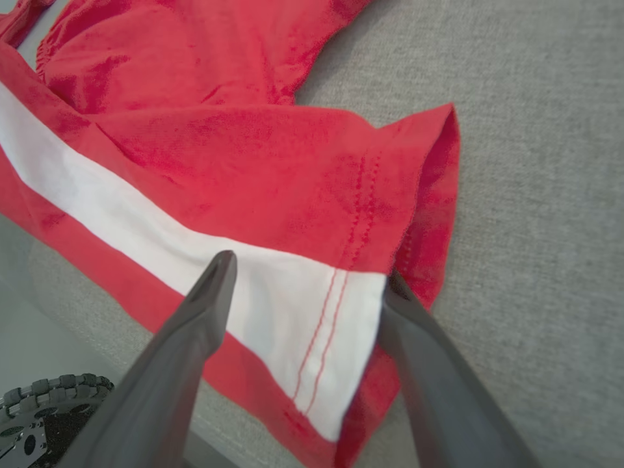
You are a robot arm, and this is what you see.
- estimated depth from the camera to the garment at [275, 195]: 0.129 metres.
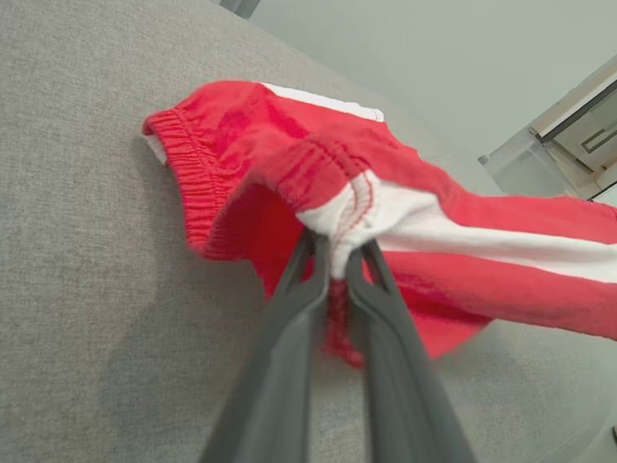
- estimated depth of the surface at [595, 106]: 3.875 metres.
